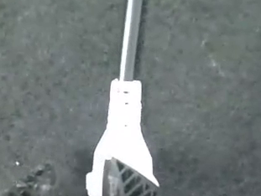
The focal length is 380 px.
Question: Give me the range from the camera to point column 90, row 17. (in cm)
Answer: 11.7cm

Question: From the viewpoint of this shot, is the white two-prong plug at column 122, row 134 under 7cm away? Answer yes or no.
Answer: No

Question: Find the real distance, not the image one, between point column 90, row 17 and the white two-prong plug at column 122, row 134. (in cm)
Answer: 3.8cm

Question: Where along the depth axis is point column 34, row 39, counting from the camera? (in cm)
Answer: 11.6cm

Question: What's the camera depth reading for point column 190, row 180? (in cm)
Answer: 13.3cm

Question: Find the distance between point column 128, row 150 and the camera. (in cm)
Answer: 12.2cm

